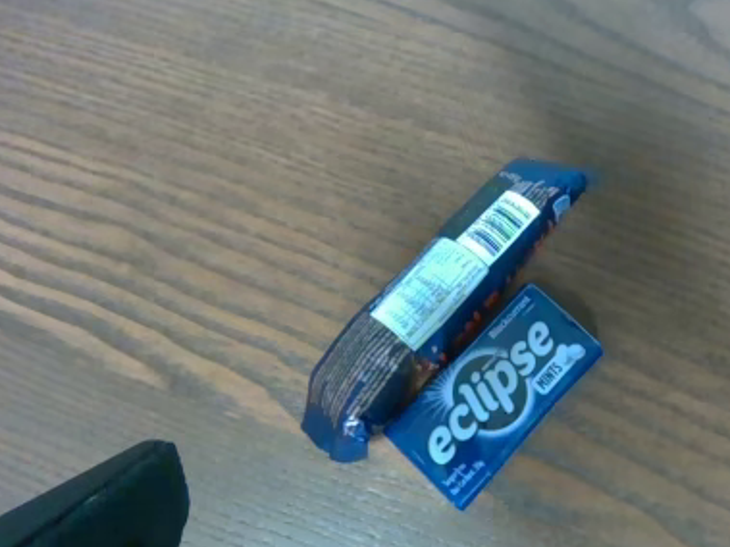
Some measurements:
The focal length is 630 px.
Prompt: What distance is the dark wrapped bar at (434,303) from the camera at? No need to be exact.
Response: 9 inches.

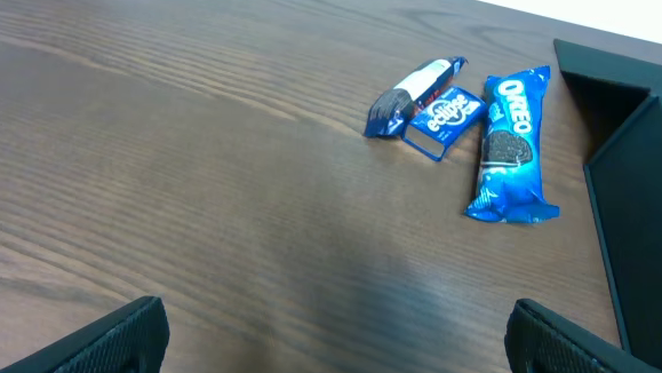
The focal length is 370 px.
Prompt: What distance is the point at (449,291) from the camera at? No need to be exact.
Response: 9 inches.

